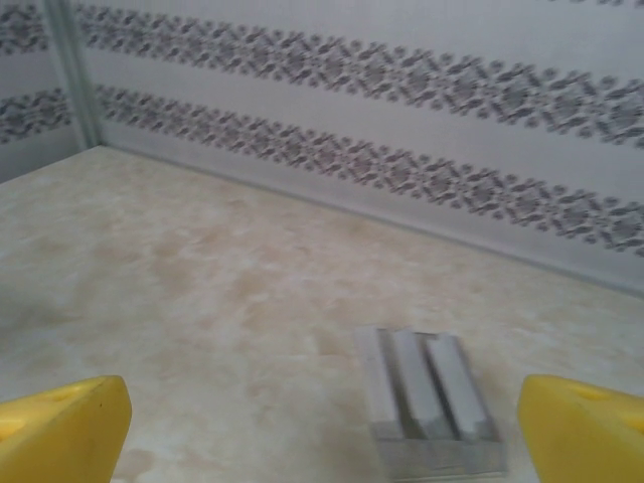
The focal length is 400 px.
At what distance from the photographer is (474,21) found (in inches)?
18.12

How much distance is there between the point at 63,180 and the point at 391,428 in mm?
658

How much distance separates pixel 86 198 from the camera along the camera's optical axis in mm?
610

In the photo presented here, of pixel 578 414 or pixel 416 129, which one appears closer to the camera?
pixel 578 414

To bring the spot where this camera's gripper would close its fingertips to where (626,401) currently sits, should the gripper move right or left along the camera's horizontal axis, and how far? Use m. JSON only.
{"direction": "right", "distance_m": 0.057}

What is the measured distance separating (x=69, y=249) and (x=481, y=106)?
22.06 inches

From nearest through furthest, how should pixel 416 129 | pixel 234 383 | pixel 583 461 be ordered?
pixel 583 461 < pixel 234 383 < pixel 416 129

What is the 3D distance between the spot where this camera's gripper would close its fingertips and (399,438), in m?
0.21

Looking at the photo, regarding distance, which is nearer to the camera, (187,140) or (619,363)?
(619,363)

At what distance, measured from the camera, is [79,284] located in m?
0.46

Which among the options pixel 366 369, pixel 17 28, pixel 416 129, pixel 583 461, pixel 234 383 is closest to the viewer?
pixel 583 461

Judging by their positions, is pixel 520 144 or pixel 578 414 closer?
pixel 578 414

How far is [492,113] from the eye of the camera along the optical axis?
19.69 inches

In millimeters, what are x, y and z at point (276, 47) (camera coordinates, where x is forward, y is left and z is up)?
(575, 67, 289)

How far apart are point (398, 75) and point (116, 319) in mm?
455

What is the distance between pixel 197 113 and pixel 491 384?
613mm

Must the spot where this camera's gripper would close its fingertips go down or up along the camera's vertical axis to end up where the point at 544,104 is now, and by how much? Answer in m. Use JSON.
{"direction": "up", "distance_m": 0.206}

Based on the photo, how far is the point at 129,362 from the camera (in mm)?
373

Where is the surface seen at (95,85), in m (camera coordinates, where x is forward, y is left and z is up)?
(0.757, 0.439, 0.311)

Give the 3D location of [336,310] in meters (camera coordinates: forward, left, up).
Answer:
(0.447, -0.016, -0.073)

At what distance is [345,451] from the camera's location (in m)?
0.32

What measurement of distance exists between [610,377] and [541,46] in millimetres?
365

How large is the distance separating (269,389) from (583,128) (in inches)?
18.22

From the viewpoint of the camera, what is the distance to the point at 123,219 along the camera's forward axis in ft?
1.87

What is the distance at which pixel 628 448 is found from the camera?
0.06m

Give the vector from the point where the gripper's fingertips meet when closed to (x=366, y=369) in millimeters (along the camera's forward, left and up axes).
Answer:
(198, -32, -56)

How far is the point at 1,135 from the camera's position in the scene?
0.67 meters
